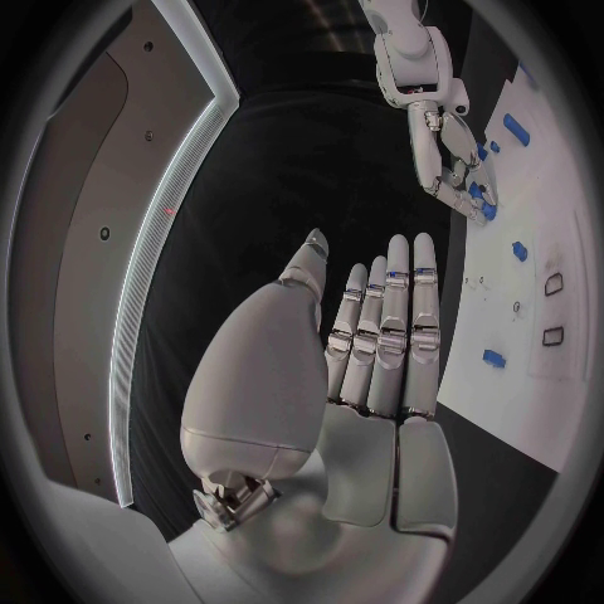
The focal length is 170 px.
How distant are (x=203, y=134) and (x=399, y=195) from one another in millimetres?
1433

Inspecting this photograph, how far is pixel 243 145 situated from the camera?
0.886 metres

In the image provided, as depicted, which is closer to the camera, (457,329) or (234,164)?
(457,329)

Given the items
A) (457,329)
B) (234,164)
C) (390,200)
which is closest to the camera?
(457,329)

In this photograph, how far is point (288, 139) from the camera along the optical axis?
791 millimetres

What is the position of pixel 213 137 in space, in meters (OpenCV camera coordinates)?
(-0.722, -1.061, 1.015)

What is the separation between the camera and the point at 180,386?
609mm

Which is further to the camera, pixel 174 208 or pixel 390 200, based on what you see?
pixel 174 208

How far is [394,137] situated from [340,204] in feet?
1.566

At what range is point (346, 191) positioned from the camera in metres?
0.641

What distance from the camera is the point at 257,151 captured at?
825 millimetres

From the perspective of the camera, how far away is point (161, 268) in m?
0.813

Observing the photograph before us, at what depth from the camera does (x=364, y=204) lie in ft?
2.037

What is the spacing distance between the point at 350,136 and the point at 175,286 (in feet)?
3.566

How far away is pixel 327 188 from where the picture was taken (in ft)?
2.158

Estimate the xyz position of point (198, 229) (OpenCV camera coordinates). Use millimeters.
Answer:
(-562, -314, 783)

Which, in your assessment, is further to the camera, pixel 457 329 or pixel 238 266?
pixel 238 266

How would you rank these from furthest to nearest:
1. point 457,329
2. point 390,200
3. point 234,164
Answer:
1. point 234,164
2. point 390,200
3. point 457,329

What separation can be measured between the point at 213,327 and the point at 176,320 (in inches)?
9.84

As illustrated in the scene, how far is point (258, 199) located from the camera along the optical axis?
72.0cm

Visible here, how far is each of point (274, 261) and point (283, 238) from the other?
0.269 feet

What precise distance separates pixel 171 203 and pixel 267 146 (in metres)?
0.712

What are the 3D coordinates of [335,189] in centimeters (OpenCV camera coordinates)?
(13.3, -38.1, 65.1)
